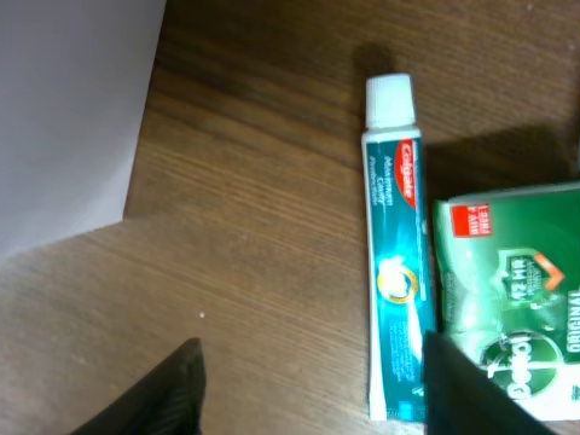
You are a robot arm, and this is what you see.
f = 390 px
Query: i need the depth for pixel 290,342
Options: 18 cm | 162 cm | 78 cm | 38 cm
Result: 18 cm
Query: Tell me if pixel 301,172 is farther away than pixel 447,296.
Options: No | Yes
Result: Yes
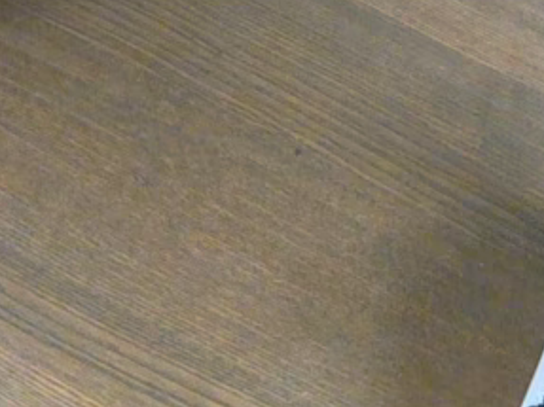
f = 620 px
Query: i need the depth for pixel 181,186
Options: 34 cm | 18 cm
Result: 34 cm
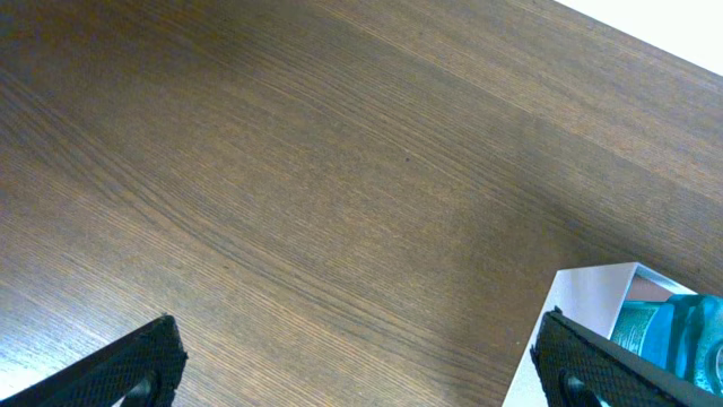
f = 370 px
Query: i need the depth for pixel 341,129
Options: 36 cm | 18 cm
Result: 36 cm
